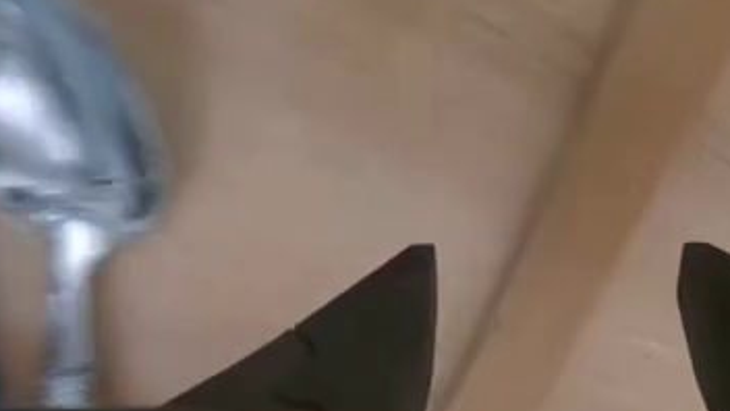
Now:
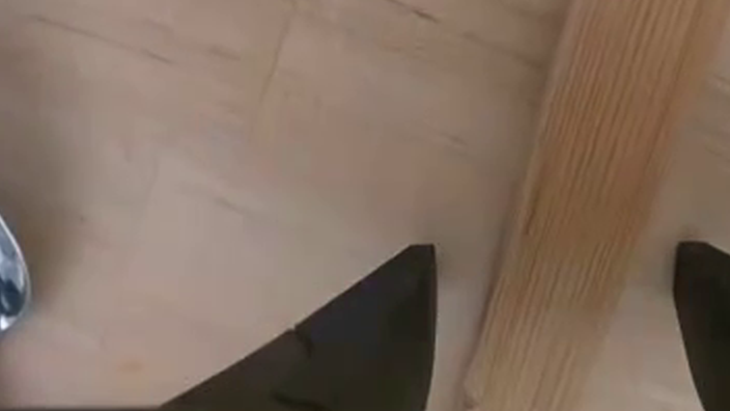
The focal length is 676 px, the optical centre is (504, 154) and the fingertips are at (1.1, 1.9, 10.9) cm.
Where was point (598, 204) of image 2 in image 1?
[614, 190]
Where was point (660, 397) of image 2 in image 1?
[642, 343]
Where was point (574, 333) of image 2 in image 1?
[581, 289]
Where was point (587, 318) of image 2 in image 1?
[593, 280]
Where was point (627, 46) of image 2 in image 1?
[653, 79]
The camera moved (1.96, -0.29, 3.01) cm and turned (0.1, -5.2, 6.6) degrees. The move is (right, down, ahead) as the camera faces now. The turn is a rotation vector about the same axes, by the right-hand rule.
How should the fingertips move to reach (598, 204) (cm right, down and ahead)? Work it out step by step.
Same point in image 1: (614, 190)
Lens distortion: small
Without the rotation = (614, 190) rotated by (-0.1, 5.2, -6.6) degrees = (682, 175)
Parallax in x = 682 - 598 = 84 px
Pixels from centre = 682 - 504 = 178 px
Depth = (focal length * move right - pixels from centre * move ahead) / parallax = (676 * 1.96 - 178 * 3.01) / 84 = (1324.96 - 535.78) / 84 = 789.18 / 84 = 9.4 cm
Right of the camera = (x - centre x) * depth / focal length = (598 - 504) * 9.4 / 676 = 1.3 cm
Down from the camera = (y - centre y) * depth / focal length = (204 - 154) * 9.4 / 676 = 0.7 cm
From the fingertips = (right, down, depth) - fingertips = (1.3, 0.7, 9.4) - (1.1, 1.9, 10.9) = (0.2, -1.2, -1.5) cm
Is that point where the fingertips would close? maybe
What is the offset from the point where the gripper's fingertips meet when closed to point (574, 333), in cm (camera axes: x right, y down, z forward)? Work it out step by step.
Same point in image 1: (581, 289)
Lens distortion: small
Without the rotation = (581, 289) rotated by (-0.1, 5.2, -6.6) degrees = (659, 279)
Parallax in x = 659 - 574 = 85 px
Pixels from centre = 659 - 504 = 155 px
Depth = (focal length * move right - pixels from centre * move ahead) / parallax = (676 * 1.96 - 155 * 3.01) / 85 = (1324.96 - 466.55) / 85 = 858.41 / 85 = 10.1 cm
Right of the camera = (x - centre x) * depth / focal length = (574 - 504) * 10.1 / 676 = 1.0 cm
Down from the camera = (y - centre y) * depth / focal length = (333 - 154) * 10.1 / 676 = 2.7 cm
From the fingertips = (right, down, depth) - fingertips = (1.0, 2.7, 10.1) - (1.1, 1.9, 10.9) = (-0.1, 0.8, -0.8) cm
Is that point where the fingertips would close? yes
